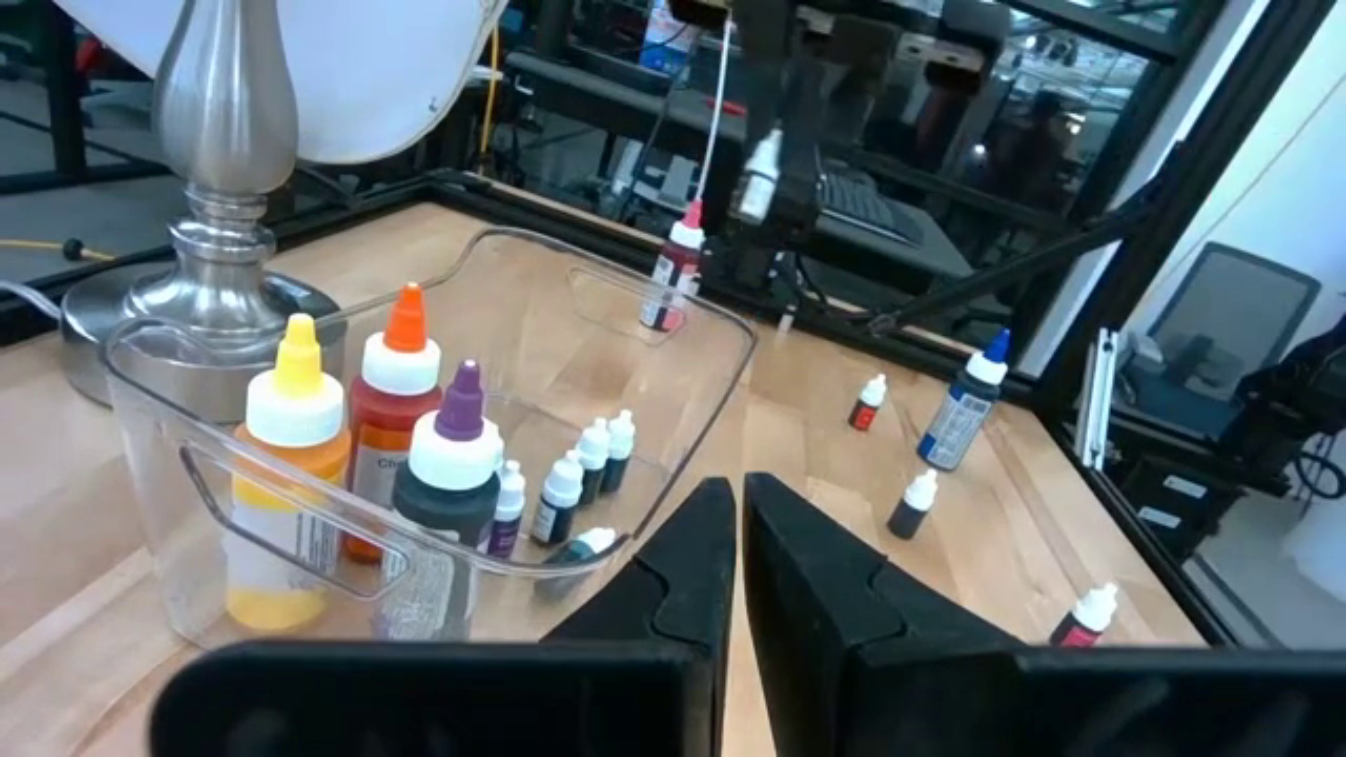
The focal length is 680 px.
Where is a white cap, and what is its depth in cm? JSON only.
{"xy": [619, 427], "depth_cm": 36.0}
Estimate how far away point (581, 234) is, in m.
0.810
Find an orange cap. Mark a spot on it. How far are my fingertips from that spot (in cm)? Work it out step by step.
Where the fingertips would meet: pixel (742, 505), depth ≈ 11.0 cm
Orange cap: pixel (404, 337), depth ≈ 25.3 cm
Ahead = object depth - fingertip depth = 25.3 - 11.0 = 14.3 cm
Right of the fingertips ≈ -11.2 cm
Down from the fingertips ≈ -3.7 cm
Straight-line distance = √(ahead² + right² + down²) = √(14.3² + (-11.2)² + (-3.7)²) = 18.5 cm
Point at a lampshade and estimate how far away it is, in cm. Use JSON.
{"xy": [381, 55], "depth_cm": 31.3}
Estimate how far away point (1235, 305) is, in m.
1.778
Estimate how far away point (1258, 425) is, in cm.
75.7
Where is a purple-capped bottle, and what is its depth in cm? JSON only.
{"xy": [446, 484], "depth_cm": 22.0}
